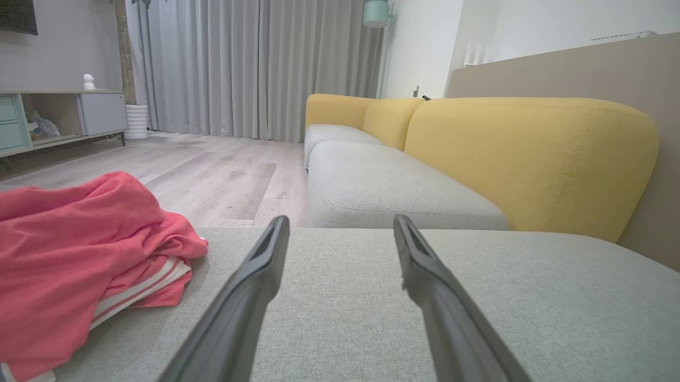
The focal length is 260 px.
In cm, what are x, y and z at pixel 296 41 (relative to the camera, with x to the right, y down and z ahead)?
(-55.3, -204.5, 324.1)

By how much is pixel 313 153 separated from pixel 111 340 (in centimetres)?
136.1

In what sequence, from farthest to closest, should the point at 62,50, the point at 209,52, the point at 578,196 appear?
the point at 209,52 > the point at 62,50 > the point at 578,196

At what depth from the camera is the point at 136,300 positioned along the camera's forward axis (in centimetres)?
22.8

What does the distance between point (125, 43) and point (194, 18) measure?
3.049ft

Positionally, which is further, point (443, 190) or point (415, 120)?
point (415, 120)

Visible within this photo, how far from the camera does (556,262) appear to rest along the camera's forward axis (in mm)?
406

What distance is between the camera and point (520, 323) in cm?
26.7

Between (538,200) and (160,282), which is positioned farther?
(538,200)

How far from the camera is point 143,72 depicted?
3.101 m

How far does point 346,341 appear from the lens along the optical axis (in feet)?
0.757

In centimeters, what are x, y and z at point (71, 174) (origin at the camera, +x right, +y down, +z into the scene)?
(-172.5, -18.4, 159.3)

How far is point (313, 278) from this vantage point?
30.9 centimetres

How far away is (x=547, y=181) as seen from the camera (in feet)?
2.275

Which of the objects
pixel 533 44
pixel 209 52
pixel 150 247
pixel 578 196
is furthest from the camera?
pixel 209 52

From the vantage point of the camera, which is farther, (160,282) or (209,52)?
(209,52)

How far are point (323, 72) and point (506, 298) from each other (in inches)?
143.27

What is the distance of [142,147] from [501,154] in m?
2.892

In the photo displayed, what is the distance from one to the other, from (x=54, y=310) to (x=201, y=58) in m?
3.834

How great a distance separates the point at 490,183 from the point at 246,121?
10.833 feet

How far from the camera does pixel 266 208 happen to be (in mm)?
1422

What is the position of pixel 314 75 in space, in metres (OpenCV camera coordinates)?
(-0.340, -1.688, 3.409)

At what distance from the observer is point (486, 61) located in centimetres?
168.7
